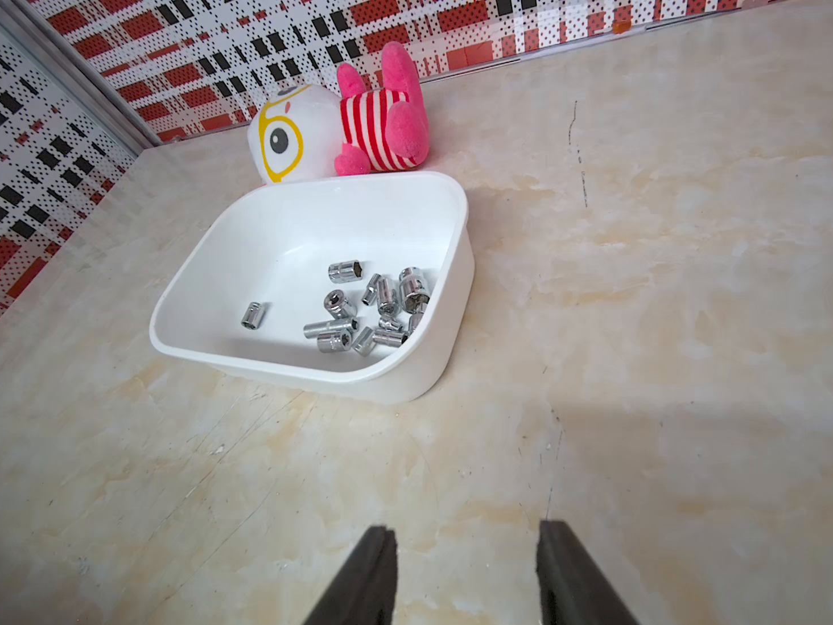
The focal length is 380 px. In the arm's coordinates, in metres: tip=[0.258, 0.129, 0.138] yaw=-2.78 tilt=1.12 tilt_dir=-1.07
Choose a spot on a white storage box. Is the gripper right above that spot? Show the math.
White storage box: at (432, 367)
Where the gripper would land: (534, 597)
Gap right in the picture ≈ -0.049 m
Gap up in the picture ≈ 0.117 m
Picture right, in the arm's axes = (cos(yaw), sin(yaw)) = (cos(-2.78), sin(-2.78)) = (-0.935, -0.354)
Picture up, in the arm's axes = (-sin(yaw), cos(yaw)) = (0.354, -0.935)
Move = gap right · picture right + gap up · picture up = -0.049 · (-0.935, -0.354) + 0.117 · (0.354, -0.935) = (0.087, -0.092) m
New position = tip + move = (0.258, 0.129) + (0.087, -0.092) = (0.345, 0.037) m
Distance to move = √(0.087² + (-0.092)²) = 0.127 m
Lined up (within 0.02 m)? 0.127 ≥ 0.02, so no
